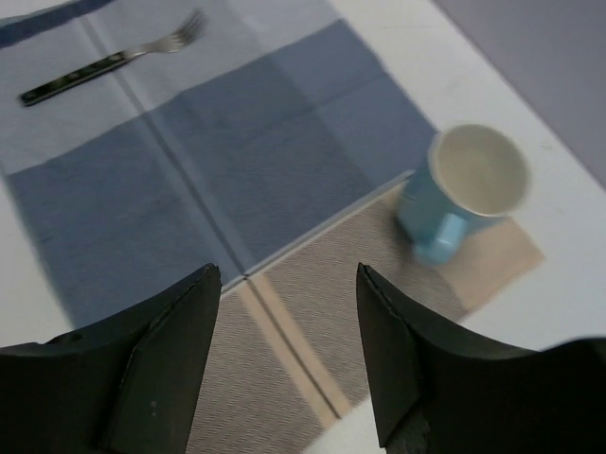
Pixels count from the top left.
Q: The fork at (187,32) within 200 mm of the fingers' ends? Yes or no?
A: No.
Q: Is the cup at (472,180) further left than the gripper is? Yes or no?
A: No.
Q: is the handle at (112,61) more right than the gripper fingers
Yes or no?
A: No.
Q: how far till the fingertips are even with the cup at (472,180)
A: 5.4 in along the approach axis.
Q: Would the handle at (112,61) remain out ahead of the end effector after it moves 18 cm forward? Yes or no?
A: Yes.
